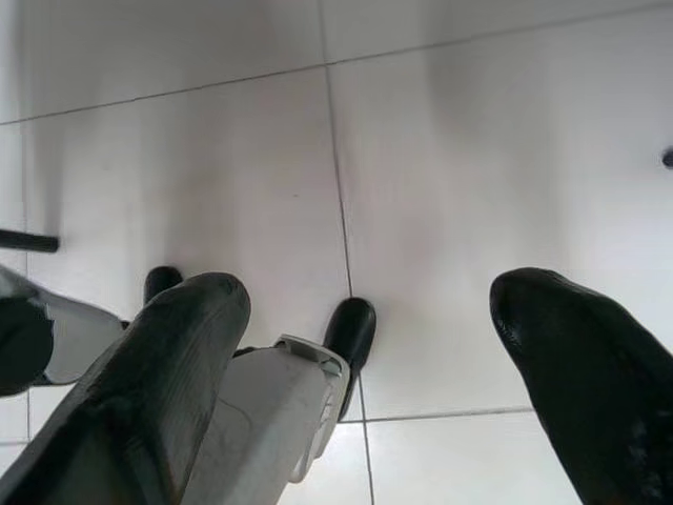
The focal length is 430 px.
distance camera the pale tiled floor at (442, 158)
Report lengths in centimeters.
61.8 cm
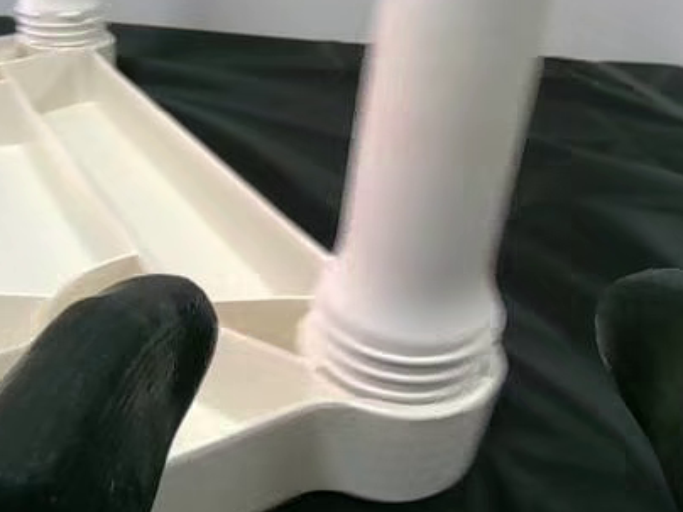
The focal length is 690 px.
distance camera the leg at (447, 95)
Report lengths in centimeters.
13.9 cm
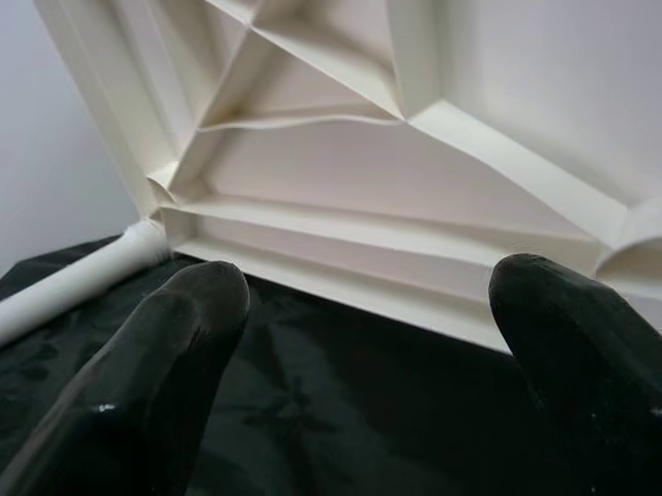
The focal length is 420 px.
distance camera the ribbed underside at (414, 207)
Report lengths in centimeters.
25.6 cm
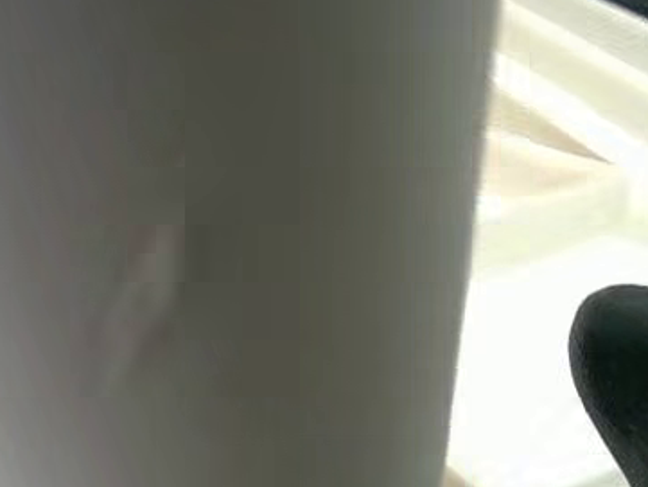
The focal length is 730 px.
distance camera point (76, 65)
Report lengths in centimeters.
7.5 cm
